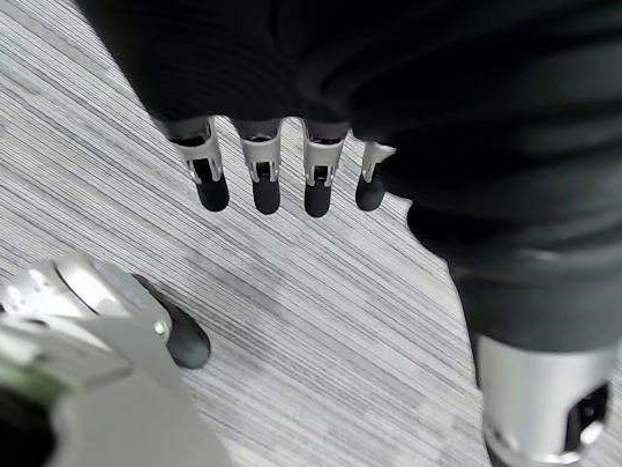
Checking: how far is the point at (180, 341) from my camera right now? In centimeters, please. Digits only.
52.2
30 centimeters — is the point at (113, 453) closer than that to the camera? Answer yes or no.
yes
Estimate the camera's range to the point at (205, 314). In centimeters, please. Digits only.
59.6
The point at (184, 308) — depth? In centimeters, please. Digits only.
59.0
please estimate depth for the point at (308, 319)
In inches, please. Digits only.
24.7
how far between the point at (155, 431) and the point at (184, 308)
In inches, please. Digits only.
17.1
